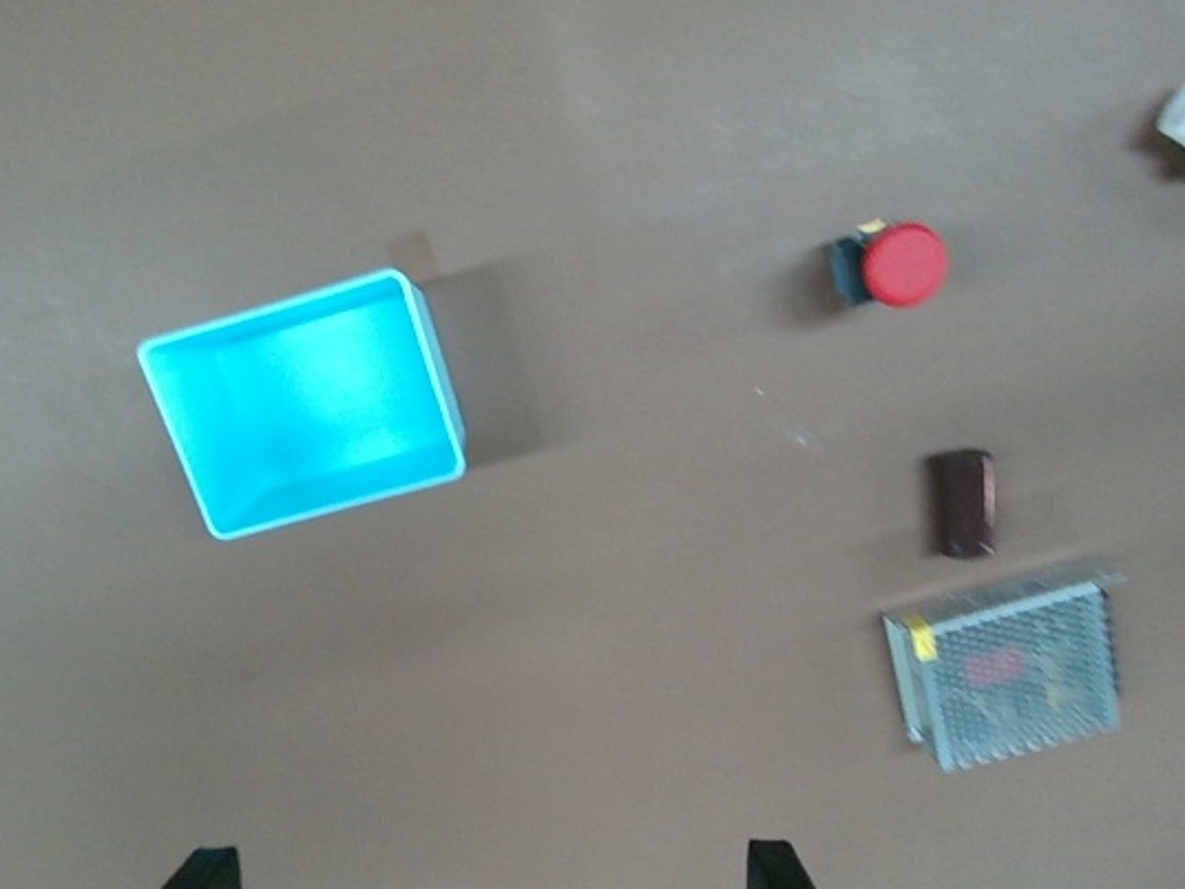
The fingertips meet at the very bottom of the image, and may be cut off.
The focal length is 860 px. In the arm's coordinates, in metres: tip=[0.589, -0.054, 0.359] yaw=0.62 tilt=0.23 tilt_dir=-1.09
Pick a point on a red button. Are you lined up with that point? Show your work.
Red button: pixel (900, 264)
Spot straight below the gripper: (555, 453)
Error right in the image: about 0.169 m
Error up in the image: about 0.107 m
Image right, in the arm's axes = (cos(yaw), sin(yaw)) = (cos(0.62), sin(0.62)) = (0.814, 0.581)
Image up, in the arm's axes = (-sin(yaw), cos(yaw)) = (-0.581, 0.814)
Move = error right * image right + error up * image up = 0.169 * (0.814, 0.581) + 0.107 * (-0.581, 0.814) = (0.075, 0.185) m
Goal = tip + move = (0.589, -0.054) + (0.075, 0.185) = (0.664, 0.131) m
Distance to move = sqrt(0.075^2 + 0.185^2) = 0.200 m
Lined up (within 0.02 m)? 0.200 >= 0.02, so no
